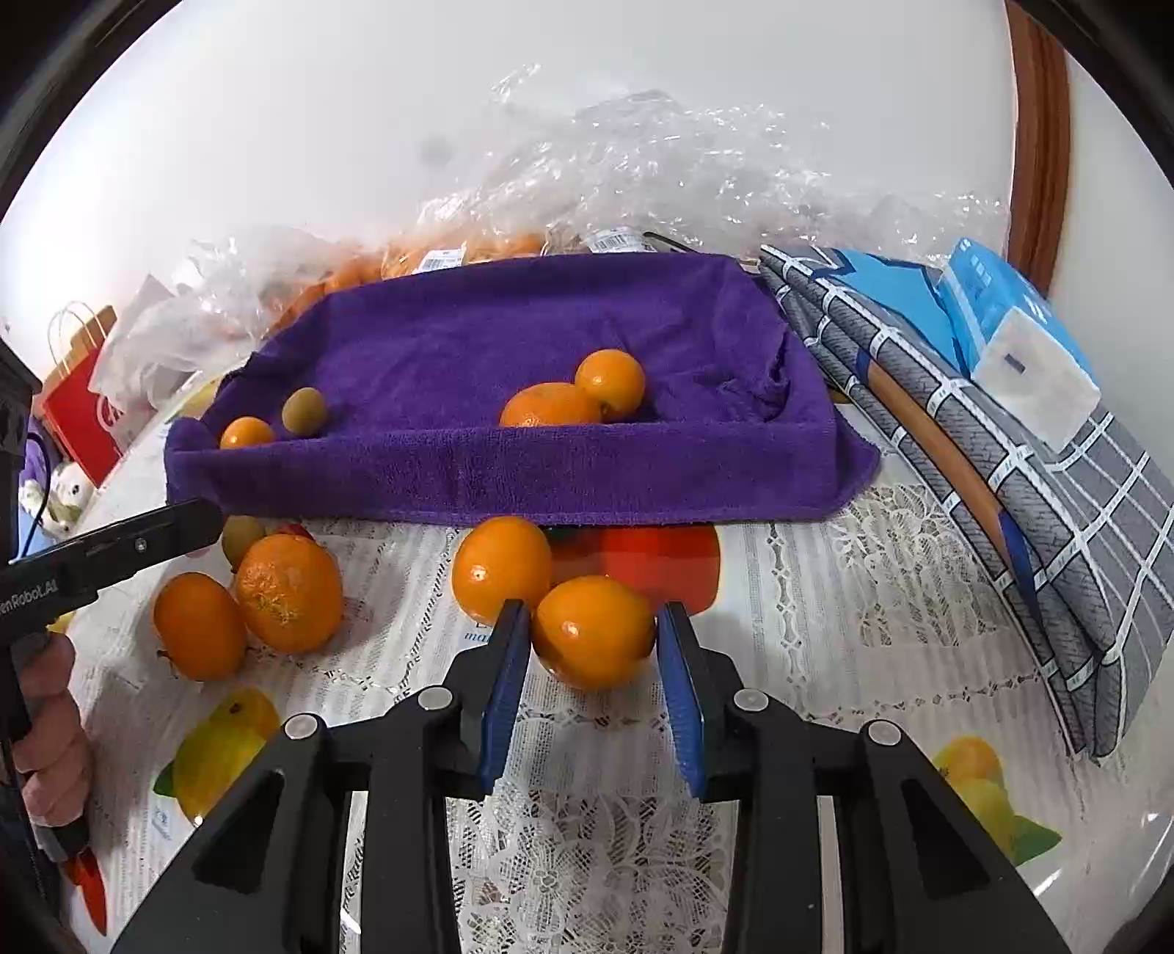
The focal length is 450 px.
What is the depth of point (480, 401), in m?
0.221
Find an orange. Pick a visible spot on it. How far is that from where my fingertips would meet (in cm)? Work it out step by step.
Where the fingertips would meet: pixel (600, 624), depth ≈ 12.9 cm
Orange: pixel (593, 632), depth ≈ 11.0 cm
Forward = object depth − fingertip depth = 11.0 − 12.9 = -1.9 cm
Right of the fingertips ≈ -0.2 cm
Down from the fingertips ≈ -0.3 cm
Total distance = √(forward² + right² + down²) = √((-1.9)² + (-0.2)² + (-0.3)²) = 1.9 cm
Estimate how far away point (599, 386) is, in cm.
18.6
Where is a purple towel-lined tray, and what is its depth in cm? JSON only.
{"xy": [514, 470], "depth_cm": 15.5}
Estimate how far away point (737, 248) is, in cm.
30.5
